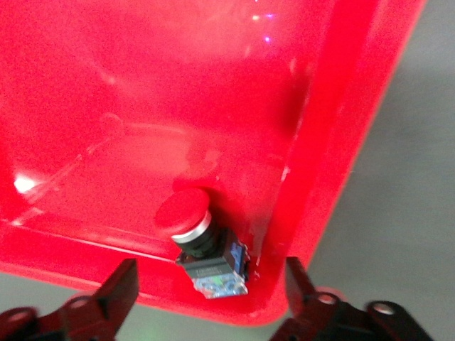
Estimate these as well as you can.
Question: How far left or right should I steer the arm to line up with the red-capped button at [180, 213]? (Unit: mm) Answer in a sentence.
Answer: With respect to the gripper tips, the lateral displacement of the red-capped button at [180, 213] is 19 mm to the left.

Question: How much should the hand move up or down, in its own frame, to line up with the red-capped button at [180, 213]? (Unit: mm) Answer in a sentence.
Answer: In gripper coordinates, the vertical correction needed to align with the red-capped button at [180, 213] is 38 mm up.

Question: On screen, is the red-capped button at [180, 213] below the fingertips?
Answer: No.

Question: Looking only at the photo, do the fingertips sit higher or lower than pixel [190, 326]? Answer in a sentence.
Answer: The fingertips are higher in the photo.

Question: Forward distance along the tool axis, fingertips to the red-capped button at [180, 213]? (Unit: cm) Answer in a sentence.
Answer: Along where the gripper points, the separation between its tips and the red-capped button at [180, 213] is 0.6 cm.

